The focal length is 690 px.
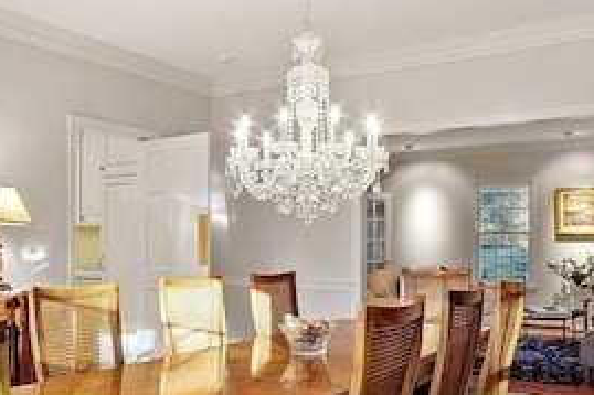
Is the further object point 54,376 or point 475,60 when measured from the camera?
point 475,60

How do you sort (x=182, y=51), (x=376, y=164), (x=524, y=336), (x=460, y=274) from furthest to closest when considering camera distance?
(x=524, y=336), (x=182, y=51), (x=460, y=274), (x=376, y=164)

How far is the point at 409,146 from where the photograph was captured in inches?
377

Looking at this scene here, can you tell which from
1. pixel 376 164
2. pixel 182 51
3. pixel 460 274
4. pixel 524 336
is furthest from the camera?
pixel 524 336

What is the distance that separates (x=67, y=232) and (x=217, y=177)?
64.7 inches

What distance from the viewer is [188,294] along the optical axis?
322cm

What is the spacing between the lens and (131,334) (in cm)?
509

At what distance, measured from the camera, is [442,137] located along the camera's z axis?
8.70 metres

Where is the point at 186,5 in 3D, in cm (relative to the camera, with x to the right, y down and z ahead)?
(-68, -117, 428)

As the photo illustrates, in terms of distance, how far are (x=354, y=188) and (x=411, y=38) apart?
2.02 metres

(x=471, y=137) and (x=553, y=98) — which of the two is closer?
(x=553, y=98)

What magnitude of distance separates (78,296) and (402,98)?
11.0ft

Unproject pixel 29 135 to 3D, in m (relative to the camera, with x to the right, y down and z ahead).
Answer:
(-1.74, -0.40, 4.45)

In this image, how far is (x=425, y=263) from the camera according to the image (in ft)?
33.4

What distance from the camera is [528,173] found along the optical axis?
32.4ft

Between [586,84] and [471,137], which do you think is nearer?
[586,84]

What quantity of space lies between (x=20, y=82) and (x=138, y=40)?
923 millimetres

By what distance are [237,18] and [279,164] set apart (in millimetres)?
1708

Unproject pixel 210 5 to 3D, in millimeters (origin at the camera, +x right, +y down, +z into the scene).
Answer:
(-534, -1168, 4287)

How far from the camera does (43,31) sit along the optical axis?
455 centimetres

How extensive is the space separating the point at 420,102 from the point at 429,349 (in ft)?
9.17

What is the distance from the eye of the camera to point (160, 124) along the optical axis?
5.58 metres

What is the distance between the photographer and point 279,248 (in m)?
5.93
